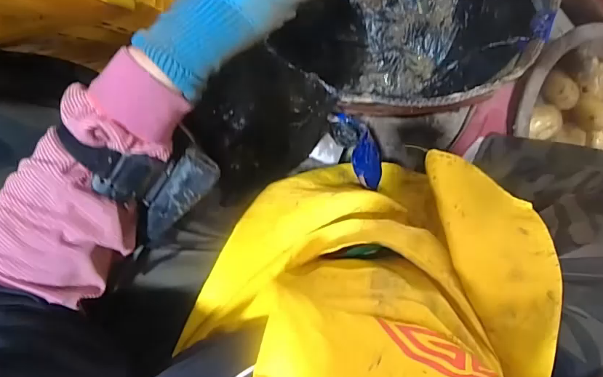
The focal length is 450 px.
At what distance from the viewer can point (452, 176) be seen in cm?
42.6

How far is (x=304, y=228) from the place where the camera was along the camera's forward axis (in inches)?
15.77

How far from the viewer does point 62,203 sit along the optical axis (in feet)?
0.790

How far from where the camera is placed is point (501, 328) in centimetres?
34.9

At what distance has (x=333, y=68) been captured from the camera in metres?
0.626

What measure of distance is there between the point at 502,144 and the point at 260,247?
39.2cm

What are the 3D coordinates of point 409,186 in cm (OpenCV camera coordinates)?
(13.4, -0.2, 54.3)

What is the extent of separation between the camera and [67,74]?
32.1 cm

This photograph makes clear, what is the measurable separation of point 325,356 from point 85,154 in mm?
180

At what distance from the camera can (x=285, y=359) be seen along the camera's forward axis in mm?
218

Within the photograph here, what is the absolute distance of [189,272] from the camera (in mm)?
363

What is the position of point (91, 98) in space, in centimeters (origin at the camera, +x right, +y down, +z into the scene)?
(-12.5, -5.3, 24.3)

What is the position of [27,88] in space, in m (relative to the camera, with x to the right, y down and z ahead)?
(-0.209, -0.075, 0.290)

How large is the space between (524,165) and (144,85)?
18.78 inches

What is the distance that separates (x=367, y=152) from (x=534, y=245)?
24.1 centimetres

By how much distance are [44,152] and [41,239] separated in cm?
5.4

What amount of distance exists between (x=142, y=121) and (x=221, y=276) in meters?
0.166

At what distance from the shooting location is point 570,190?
42.9cm
